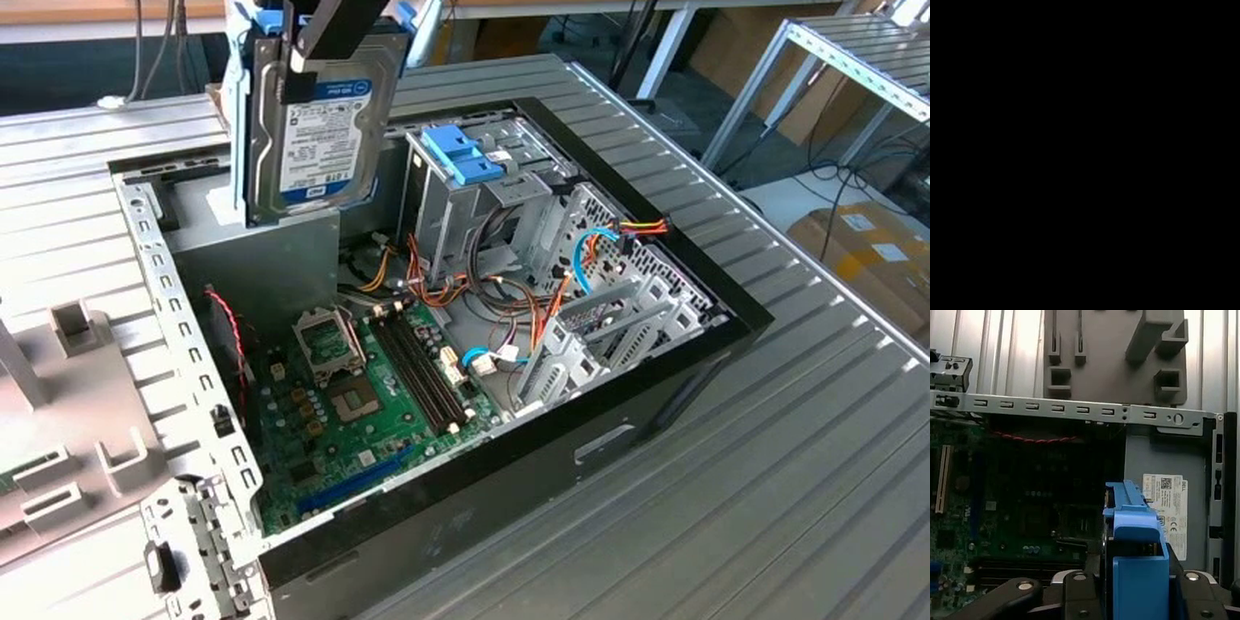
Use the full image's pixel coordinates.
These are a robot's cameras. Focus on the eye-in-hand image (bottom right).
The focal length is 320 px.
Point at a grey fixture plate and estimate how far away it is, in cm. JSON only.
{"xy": [1115, 323], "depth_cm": 46.8}
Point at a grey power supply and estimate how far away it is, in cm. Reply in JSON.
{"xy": [1167, 500], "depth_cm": 29.5}
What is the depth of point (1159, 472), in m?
0.297
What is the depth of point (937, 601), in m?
0.393
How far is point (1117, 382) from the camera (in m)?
0.458
